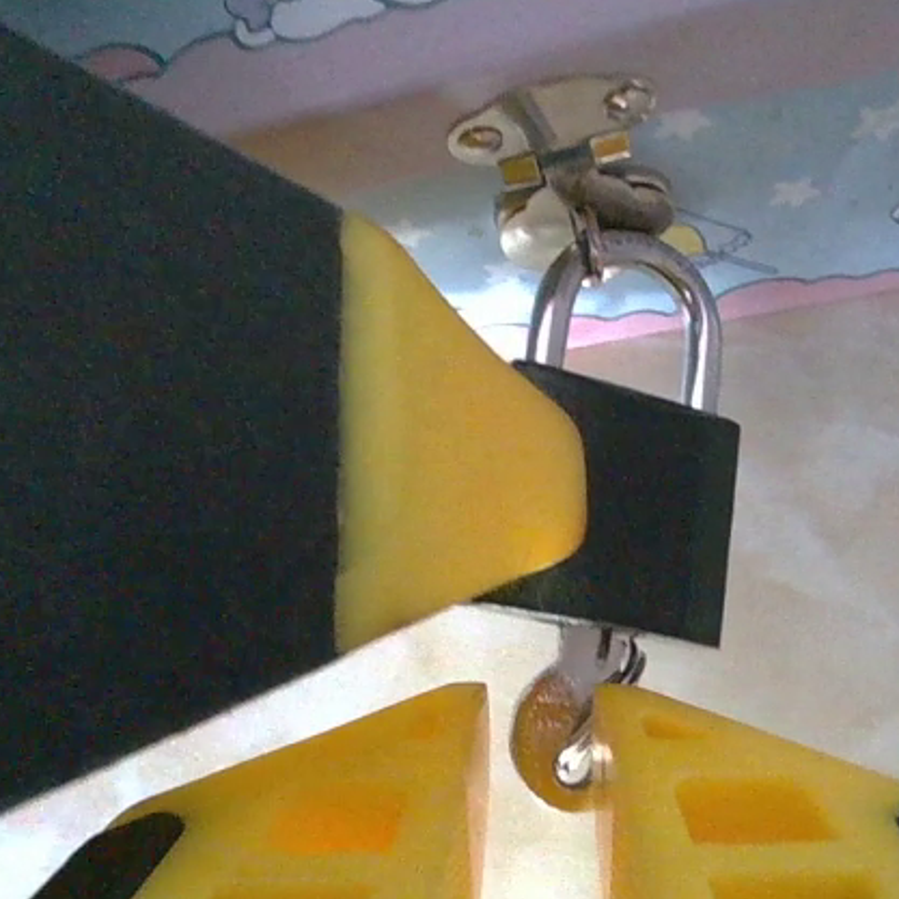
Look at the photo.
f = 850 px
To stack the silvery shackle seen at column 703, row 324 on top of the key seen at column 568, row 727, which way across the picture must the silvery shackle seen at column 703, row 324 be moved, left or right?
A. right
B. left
B
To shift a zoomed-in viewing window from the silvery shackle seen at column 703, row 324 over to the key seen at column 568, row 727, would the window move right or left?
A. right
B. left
B
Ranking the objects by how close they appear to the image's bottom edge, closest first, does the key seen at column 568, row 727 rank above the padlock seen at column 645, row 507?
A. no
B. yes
B
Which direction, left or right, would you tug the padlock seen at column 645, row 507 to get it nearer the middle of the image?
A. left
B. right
A
